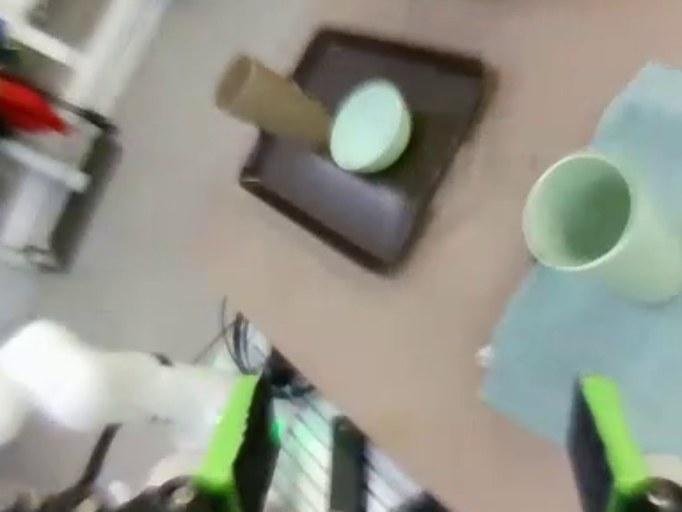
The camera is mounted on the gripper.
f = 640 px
point (6,296) depth (cm) = 409.2
point (98,354) camera distance (cm) = 87.2
camera depth of point (228,205) (cm) = 106.0
greater camera distance (point (393,57), point (9,123)) = point (9,123)
closest to lens, point (562,415) or point (151,98) = point (562,415)
